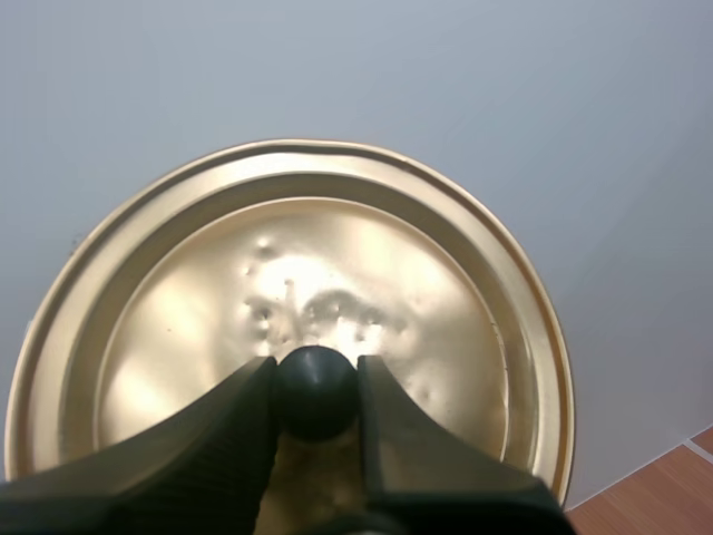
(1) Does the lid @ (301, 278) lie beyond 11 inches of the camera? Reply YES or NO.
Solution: NO
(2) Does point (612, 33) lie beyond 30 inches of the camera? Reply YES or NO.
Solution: NO
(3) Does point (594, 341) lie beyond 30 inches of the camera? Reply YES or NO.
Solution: NO
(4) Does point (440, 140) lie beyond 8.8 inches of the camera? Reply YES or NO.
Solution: YES
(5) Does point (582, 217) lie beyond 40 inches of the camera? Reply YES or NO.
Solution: NO
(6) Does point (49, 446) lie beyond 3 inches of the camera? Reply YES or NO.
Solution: YES
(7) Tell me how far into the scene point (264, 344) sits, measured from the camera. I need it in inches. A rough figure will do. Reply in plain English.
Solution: It's 6 inches away.
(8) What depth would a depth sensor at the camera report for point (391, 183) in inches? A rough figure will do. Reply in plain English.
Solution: I'd say 6 inches.
